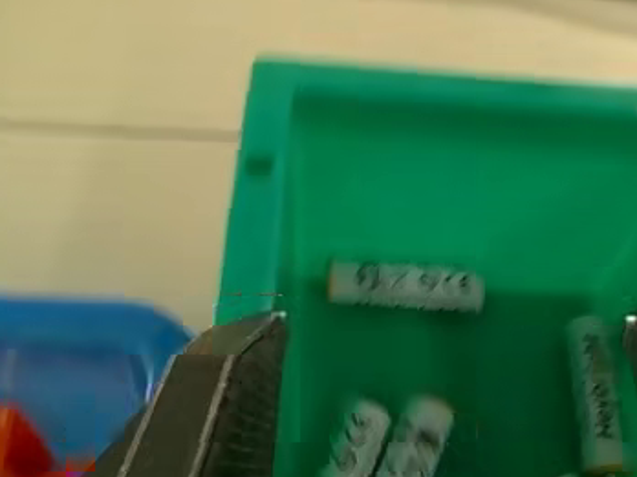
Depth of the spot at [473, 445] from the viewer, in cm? 20.6 centimetres
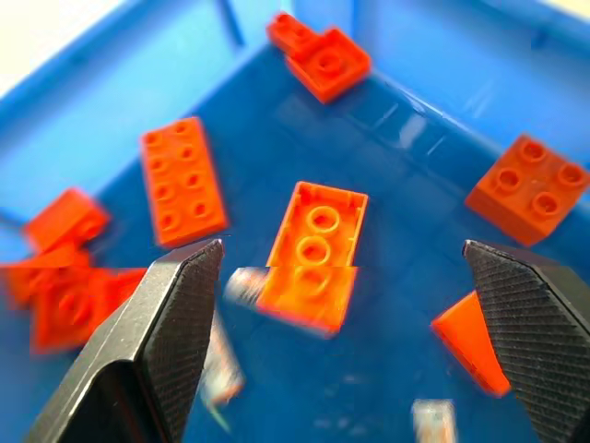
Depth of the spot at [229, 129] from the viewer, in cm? 18.4 centimetres
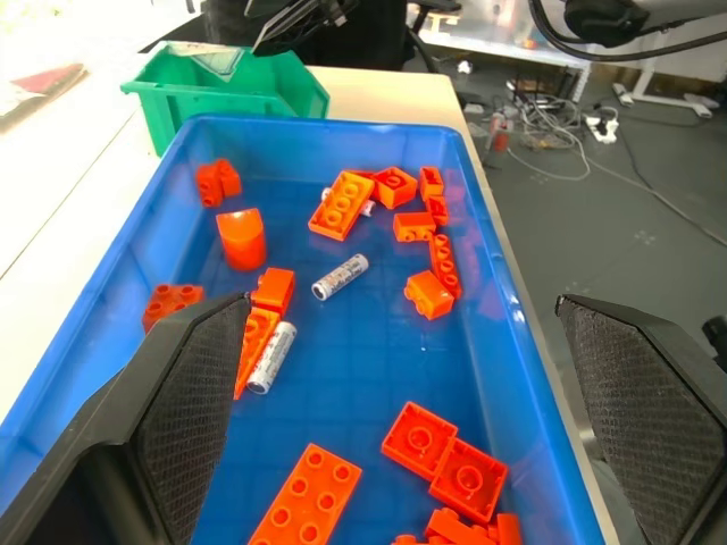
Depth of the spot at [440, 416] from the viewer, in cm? 24.9 centimetres
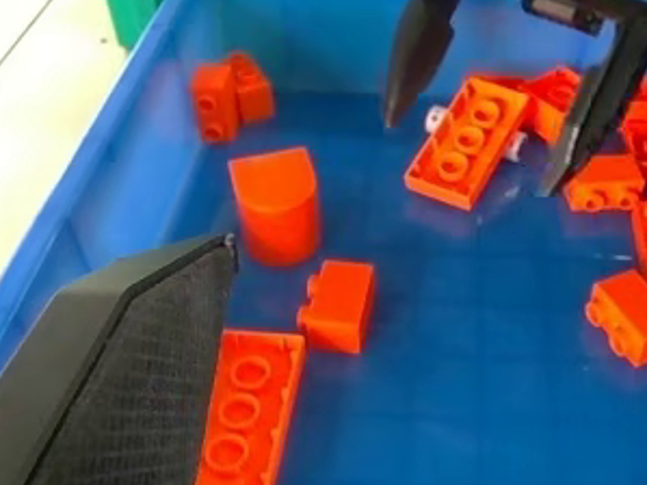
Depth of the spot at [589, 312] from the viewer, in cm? 29.6 centimetres
